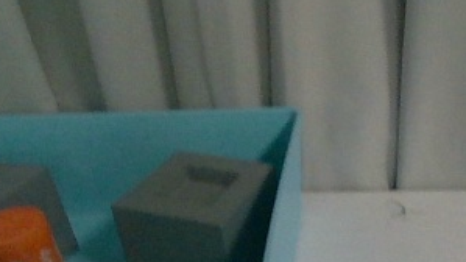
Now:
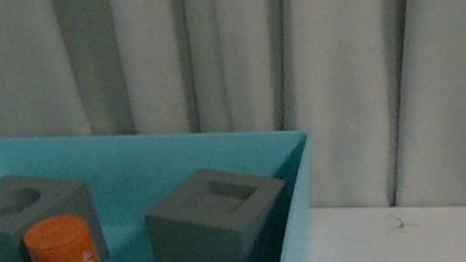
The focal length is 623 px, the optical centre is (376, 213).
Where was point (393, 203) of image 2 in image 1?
[394, 185]
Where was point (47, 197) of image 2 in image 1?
[1, 185]
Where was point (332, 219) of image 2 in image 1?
[327, 205]
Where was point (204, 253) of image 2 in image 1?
[180, 249]
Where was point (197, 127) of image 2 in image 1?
[174, 100]
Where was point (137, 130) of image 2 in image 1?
[108, 105]
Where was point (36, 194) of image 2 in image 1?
out of view
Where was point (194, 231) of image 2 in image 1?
[167, 225]
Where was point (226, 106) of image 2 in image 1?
[207, 80]
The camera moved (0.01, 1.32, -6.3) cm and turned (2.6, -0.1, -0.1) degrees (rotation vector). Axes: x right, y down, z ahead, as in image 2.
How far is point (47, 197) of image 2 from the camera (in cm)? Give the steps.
Match in image 1: (1, 185)
Lens distortion: small
With the camera's turn undone = (1, 185) rotated by (-2.6, 0.1, 0.1) degrees = (3, 213)
Disparity in x = 3 - 47 = -44 px
Pixels from centre = 3 - 376 = -373 px
Depth = (focal length * move right - pixels from centre * move ahead) / disparity = (623 * 0.01 - (-373) * (-6.3)) / (-44) = (6.23 - 2349.9) / (-44) = -2343.67 / (-44) = 53.3 cm
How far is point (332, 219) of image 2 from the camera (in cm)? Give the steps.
Match in image 1: (327, 205)
Lens distortion: small
With the camera's turn undone = (327, 205) rotated by (-2.6, 0.1, 0.1) degrees = (328, 233)
Disparity in y = 233 - 219 = 14 px
Pixels from centre = 233 - 213 = 20 px
Depth = (focal length * move down - pixels from centre * move ahead) / disparity = (623 * 1.32 - 20 * (-6.3)) / 14 = (822.36 - (-126)) / 14 = 948.36 / 14 = 67.7 cm
